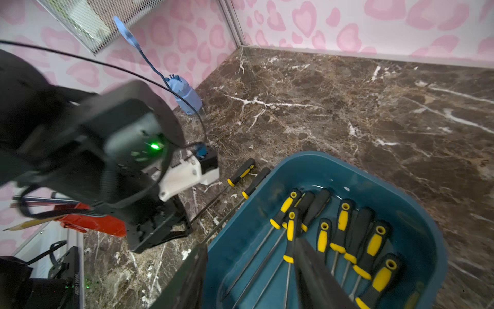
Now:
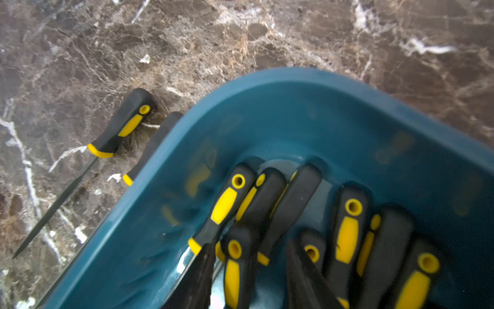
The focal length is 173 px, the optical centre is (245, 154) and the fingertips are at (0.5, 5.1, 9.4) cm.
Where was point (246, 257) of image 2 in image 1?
[296, 218]
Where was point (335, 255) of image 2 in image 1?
[338, 226]
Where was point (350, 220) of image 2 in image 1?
[344, 212]
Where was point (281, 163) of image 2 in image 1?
[312, 189]
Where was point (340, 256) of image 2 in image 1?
[340, 227]
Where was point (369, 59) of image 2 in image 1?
[356, 147]
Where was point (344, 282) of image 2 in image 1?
[342, 239]
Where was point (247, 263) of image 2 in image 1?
[297, 221]
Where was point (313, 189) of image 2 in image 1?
[327, 197]
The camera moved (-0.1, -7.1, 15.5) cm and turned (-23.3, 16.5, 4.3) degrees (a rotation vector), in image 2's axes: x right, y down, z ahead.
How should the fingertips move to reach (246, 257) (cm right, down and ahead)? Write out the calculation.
In image 1: (296, 218)
Lens distortion: small
With the camera's turn undone = (296, 218) rotated by (23.3, -16.5, -4.3) degrees = (244, 142)
Disparity in y = 142 - 257 = -115 px
Pixels from centre = 142 - 154 = -12 px
Depth = (focal length * move down - pixels from centre * move ahead) / disparity = (173 * (-7.1) - (-12) * 15.5) / (-115) = (-1228.3 - (-186)) / (-115) = -1042.3 / (-115) = 9.1 cm
Right of the camera ~ 0.1 cm
Down from the camera ~ 5.0 cm
From the fingertips = (right, down, depth) - fingertips = (0.1, 5.0, 9.1) - (0.5, 5.1, 9.4) = (-0.4, -0.1, -0.3) cm
Between the fingers? yes
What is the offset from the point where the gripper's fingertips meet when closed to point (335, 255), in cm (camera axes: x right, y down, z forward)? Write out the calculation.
In image 1: (338, 226)
Lens distortion: small
With the camera's turn undone = (338, 226) rotated by (23.3, -16.5, -4.3) degrees = (278, 144)
Disparity in y = 144 - 255 = -111 px
Pixels from centre = 144 - 154 = -10 px
Depth = (focal length * move down - pixels from centre * move ahead) / disparity = (173 * (-7.1) - (-10) * 15.5) / (-111) = (-1228.3 - (-155)) / (-111) = -1073.3 / (-111) = 9.7 cm
Right of the camera ~ 5.1 cm
Down from the camera ~ 5.3 cm
From the fingertips = (right, down, depth) - fingertips = (5.1, 5.3, 9.7) - (0.5, 5.1, 9.4) = (4.6, 0.2, 0.3) cm
Between the fingers? maybe
